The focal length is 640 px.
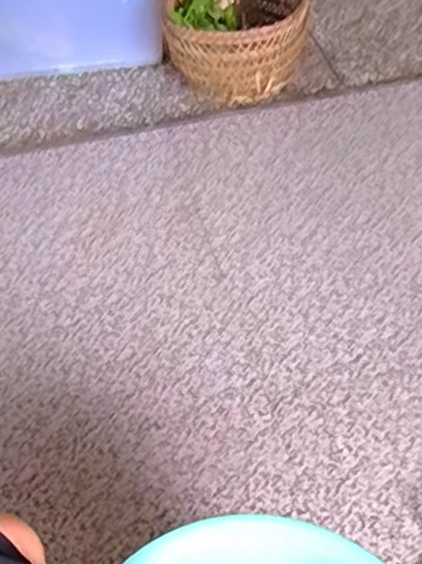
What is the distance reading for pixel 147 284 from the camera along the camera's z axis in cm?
121.6

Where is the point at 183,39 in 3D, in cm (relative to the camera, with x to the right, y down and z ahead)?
(-6.1, -52.3, 144.8)

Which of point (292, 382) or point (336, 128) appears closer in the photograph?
point (292, 382)

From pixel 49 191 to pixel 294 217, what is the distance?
52.0cm

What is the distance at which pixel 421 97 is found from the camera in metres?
1.591

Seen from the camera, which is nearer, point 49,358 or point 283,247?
point 49,358

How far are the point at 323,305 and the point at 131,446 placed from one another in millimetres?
435

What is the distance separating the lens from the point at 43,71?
1704 mm

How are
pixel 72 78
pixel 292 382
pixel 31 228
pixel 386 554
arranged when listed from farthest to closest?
1. pixel 72 78
2. pixel 31 228
3. pixel 292 382
4. pixel 386 554

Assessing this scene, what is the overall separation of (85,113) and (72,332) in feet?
2.249

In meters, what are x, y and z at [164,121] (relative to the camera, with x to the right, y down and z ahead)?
(-0.113, -0.379, 1.570)

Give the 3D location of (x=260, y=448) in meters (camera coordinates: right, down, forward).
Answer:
(0.076, 0.259, 0.985)

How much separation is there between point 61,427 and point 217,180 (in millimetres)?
652

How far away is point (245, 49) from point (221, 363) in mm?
715

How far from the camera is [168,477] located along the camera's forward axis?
37.37 inches

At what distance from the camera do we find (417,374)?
1070 millimetres

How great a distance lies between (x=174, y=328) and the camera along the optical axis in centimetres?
114.1

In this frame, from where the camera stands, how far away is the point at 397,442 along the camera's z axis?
3.251 feet

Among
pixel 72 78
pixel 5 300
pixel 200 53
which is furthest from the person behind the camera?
pixel 72 78

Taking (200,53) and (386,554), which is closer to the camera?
(386,554)

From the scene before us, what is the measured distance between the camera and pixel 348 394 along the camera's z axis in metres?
1.049

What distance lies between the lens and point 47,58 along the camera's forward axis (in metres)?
1.721

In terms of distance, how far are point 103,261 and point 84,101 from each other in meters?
0.558
